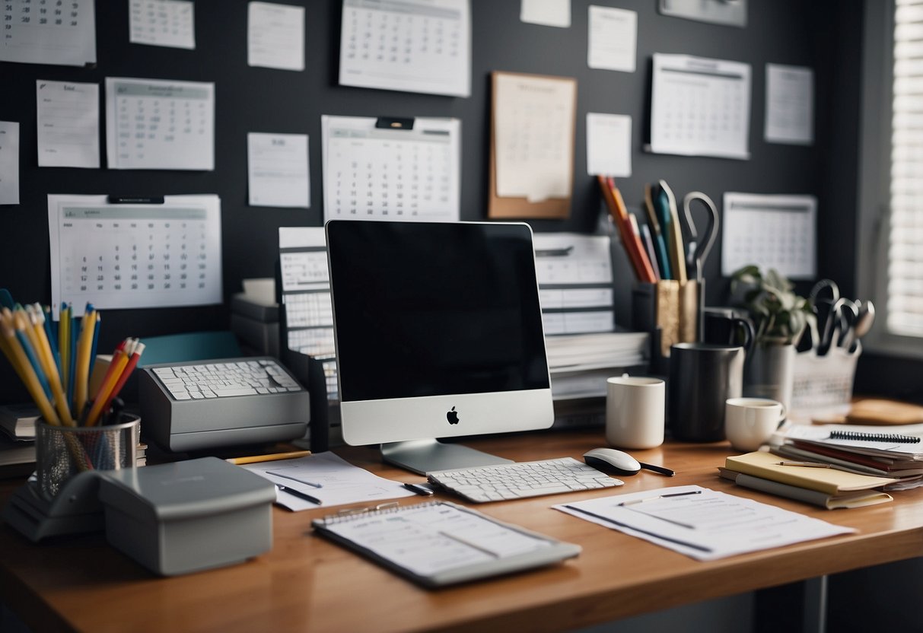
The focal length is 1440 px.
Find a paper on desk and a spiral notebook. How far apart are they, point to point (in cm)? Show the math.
Paper on desk: at (703, 521), depth ≈ 178.6 cm
Spiral notebook: at (441, 542), depth ≈ 167.8 cm
Difference across the image ≈ 32.5 cm
Depth difference = 178.6 − 167.8 = 10.8 cm
Straight-line distance = √(difference across the image² + depth difference²) = √(32.5² + 10.8²) = 34.2 cm
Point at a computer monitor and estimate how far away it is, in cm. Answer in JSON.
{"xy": [436, 338], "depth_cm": 212.0}
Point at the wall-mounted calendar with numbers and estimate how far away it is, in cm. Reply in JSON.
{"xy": [135, 252], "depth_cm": 222.5}
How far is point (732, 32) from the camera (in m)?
2.825
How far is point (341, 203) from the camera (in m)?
2.390
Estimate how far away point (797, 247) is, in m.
2.952
